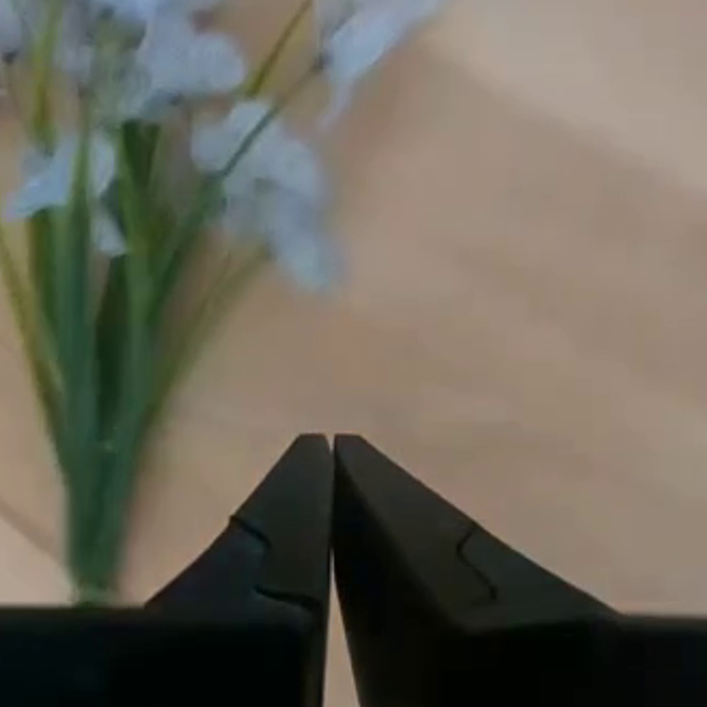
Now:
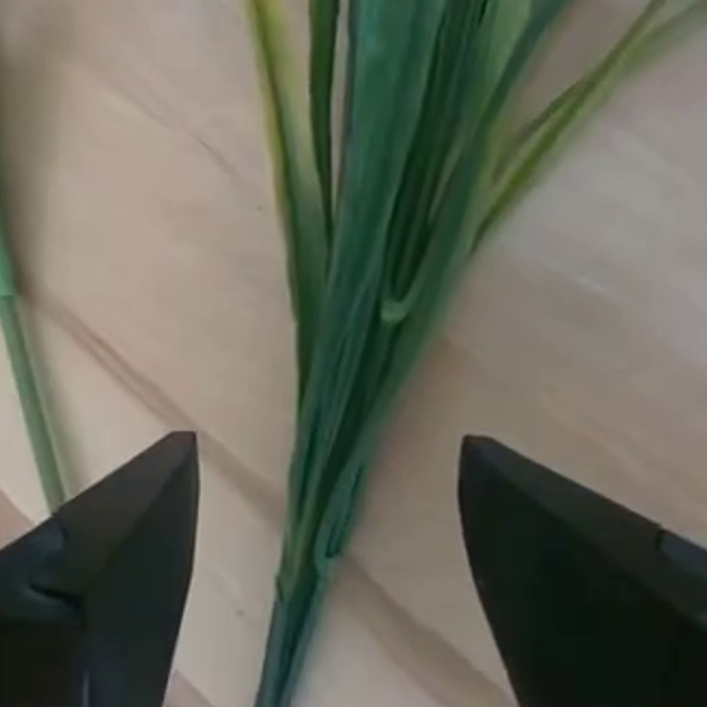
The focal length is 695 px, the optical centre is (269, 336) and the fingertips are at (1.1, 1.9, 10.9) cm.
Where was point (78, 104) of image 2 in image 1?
out of view
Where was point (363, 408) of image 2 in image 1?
[101, 500]
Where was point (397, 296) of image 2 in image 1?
[107, 436]
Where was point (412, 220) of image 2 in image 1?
[110, 393]
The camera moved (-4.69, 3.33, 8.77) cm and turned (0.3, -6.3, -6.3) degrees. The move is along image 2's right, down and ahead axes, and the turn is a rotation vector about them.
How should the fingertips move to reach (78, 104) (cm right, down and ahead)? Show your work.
Match in image 1: out of view, so can't triangulate
Estimated depth ≈ 15.3 cm
Right of the camera = (x - centre x) · depth / focal length = (78 - 269) · 15.3 / 695 = -4.2 cm
Down from the camera = (y - centre y) · depth / focal length = (104 - 336) · 15.3 / 695 = -5.1 cm
From the fingertips = (right, down, depth) - fingertips = (-4.2, -5.1, 15.3) - (1.1, 1.9, 10.9) = (-5.3, -7.0, 4.4) cm
Would the fingertips close on that exact spot? no
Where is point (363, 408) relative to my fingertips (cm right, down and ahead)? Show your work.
Match in image 1: (101, 500)
Lens distortion: small
With the camera's turn undone = (101, 500) rotated by (-0.3, 6.3, 6.3) degrees = (163, 485)
Parallax in x = 163 - 363 = -200 px
Pixels from centre = 163 - 269 = -106 px
Depth = (focal length · move right - pixels from centre · move ahead) / parallax = (695 · (-4.69) - (-106) · 8.77) / (-200) = (-3259.55 - (-929.62)) / (-200) = -2329.93 / (-200) = 11.6 cm
Right of the camera = (x - centre x) · depth / focal length = (363 - 269) · 11.6 / 695 = 1.6 cm
Down from the camera = (y - centre y) · depth / focal length = (408 - 336) · 11.6 / 695 = 1.2 cm
From the fingertips = (right, down, depth) - fingertips = (1.6, 1.2, 11.6) - (1.1, 1.9, 10.9) = (0.5, -0.7, 0.7) cm
Would the fingertips close on that exact spot? maybe
